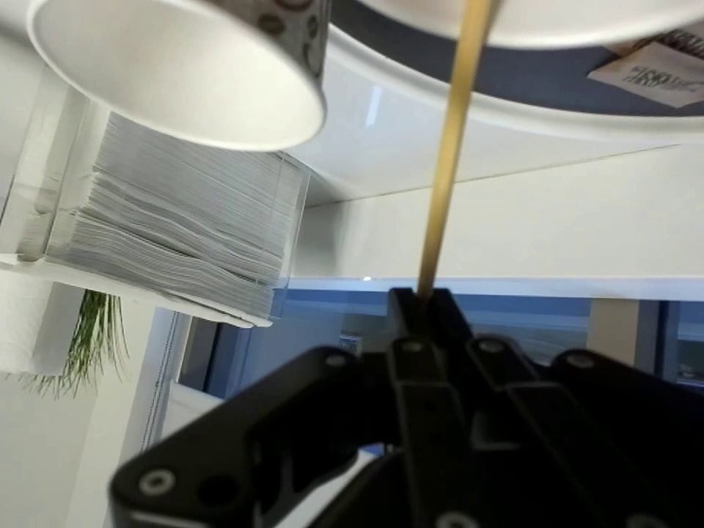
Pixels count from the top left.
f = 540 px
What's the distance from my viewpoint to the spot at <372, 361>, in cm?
13.0 centimeters
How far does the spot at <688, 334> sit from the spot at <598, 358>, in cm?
58.8 centimeters
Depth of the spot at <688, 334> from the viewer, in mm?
618 millimeters
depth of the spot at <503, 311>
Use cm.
79.3 centimeters
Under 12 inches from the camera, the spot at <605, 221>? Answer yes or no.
no
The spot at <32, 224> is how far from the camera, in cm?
39.5 centimeters
